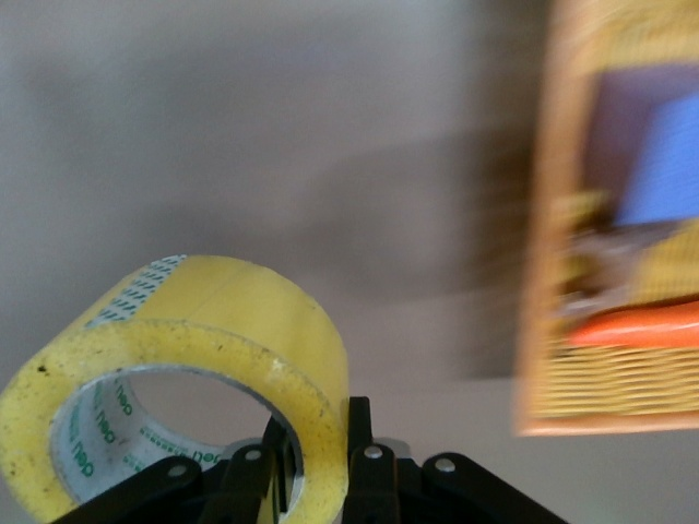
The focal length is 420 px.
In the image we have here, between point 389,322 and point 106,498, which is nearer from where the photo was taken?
point 106,498

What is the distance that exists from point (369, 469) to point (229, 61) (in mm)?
217

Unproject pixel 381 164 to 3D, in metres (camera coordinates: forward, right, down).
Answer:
(0.258, 0.018, -0.061)

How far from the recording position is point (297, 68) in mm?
233

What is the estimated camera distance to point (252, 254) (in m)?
0.289

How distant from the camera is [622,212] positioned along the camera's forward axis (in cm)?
20.6

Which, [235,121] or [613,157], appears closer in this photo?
[613,157]

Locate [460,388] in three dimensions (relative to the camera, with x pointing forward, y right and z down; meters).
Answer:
(0.353, 0.091, 0.104)

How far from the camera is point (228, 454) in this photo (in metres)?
0.177

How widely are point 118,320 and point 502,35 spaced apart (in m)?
0.224

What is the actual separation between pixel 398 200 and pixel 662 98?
0.141 m

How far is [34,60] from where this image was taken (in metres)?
0.228

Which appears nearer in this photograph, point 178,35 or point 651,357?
point 178,35

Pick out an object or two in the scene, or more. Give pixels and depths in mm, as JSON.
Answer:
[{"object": "carrot", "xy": [639, 325], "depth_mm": 300}, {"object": "purple cube", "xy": [644, 153], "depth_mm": 188}]

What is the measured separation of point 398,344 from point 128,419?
202mm

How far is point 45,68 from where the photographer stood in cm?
23.0

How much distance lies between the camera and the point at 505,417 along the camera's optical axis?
0.373 meters

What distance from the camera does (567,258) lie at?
27.3 centimetres
